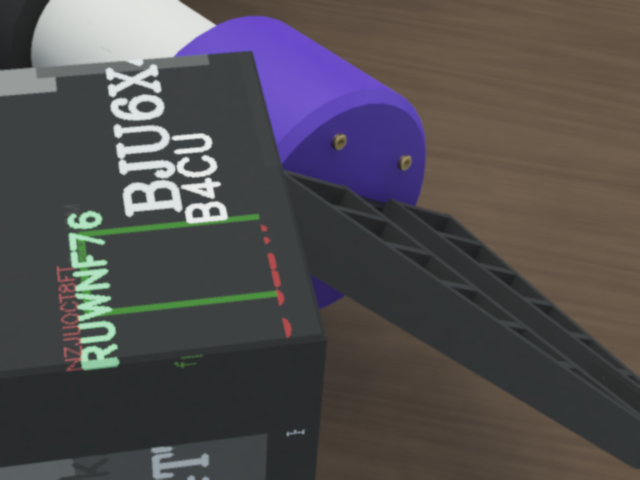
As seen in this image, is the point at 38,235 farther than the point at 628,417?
No

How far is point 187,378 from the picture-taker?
0.218 metres

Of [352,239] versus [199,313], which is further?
[352,239]

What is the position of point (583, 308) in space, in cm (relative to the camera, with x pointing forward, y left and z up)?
(49.5, -9.4, -2.5)

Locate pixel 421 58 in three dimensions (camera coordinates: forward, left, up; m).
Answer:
(0.591, -0.043, 0.078)

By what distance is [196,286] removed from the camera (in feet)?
0.735

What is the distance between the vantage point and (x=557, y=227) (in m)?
0.523

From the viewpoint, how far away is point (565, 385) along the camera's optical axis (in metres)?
0.337

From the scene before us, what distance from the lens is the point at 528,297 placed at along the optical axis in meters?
0.406

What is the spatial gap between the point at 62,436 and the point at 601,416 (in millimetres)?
156

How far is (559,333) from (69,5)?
200mm

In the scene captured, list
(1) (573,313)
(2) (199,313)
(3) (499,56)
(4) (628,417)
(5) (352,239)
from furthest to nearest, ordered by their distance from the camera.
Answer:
1. (3) (499,56)
2. (1) (573,313)
3. (5) (352,239)
4. (4) (628,417)
5. (2) (199,313)

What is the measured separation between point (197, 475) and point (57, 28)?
0.258 metres

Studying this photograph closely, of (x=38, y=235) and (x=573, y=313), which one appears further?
(x=573, y=313)

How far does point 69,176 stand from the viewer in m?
0.240

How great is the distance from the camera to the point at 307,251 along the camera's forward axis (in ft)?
1.202

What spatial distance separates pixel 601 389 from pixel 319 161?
0.106 m

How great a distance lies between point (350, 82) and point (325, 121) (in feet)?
0.060

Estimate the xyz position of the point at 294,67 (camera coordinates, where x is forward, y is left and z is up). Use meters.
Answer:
(0.402, 0.007, 0.050)

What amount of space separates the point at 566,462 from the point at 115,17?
0.206 meters

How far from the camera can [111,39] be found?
17.56 inches

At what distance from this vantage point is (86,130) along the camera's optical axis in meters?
0.249

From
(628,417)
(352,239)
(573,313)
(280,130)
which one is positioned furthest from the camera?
(573,313)
